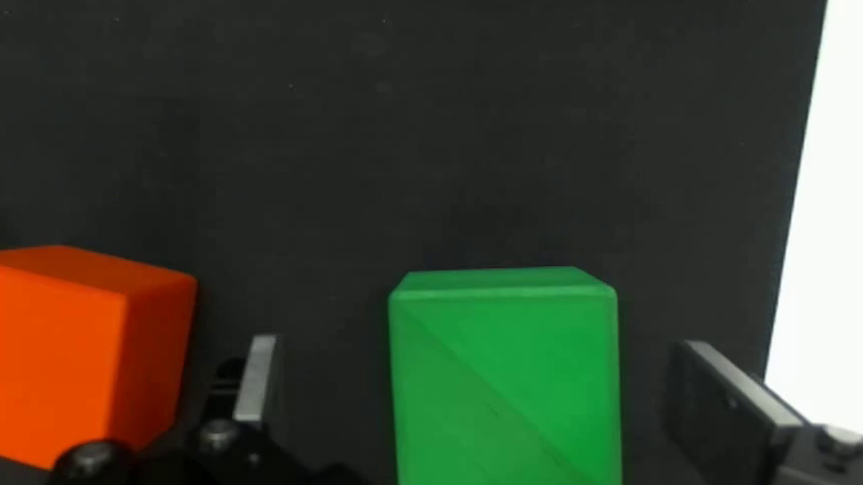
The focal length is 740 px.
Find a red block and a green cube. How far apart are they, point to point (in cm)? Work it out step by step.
Red block: at (69, 319), depth ≈ 18.8 cm
Green cube: at (503, 334), depth ≈ 16.5 cm
Difference in the image plane ≈ 10.6 cm
Depth difference = 18.8 - 16.5 = 2.3 cm
Total distance = sqrt(difference in the image plane^2 + depth difference^2) = sqrt(10.6^2 + 2.3^2) = 10.8 cm
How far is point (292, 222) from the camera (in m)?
0.229
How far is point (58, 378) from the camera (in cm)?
19.0
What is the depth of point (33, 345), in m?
0.190
